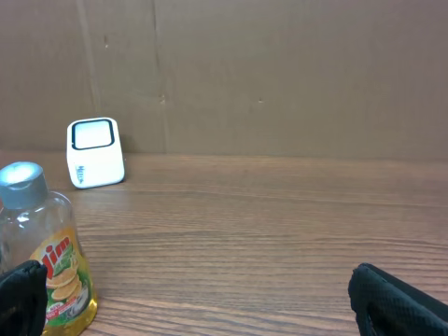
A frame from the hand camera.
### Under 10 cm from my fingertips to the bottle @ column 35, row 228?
No

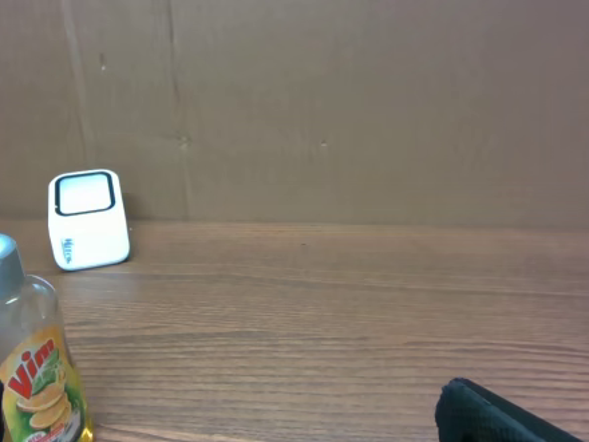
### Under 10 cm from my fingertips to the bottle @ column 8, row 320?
No

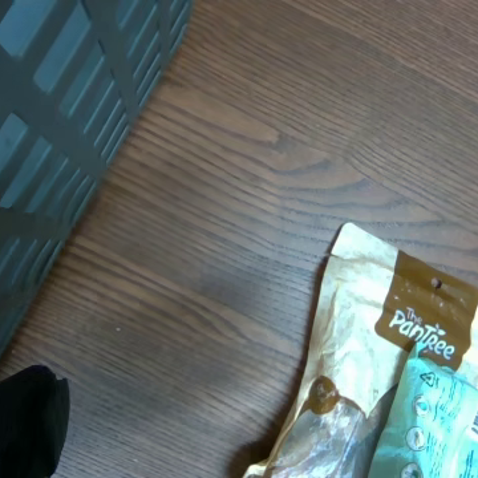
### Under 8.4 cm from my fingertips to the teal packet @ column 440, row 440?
No

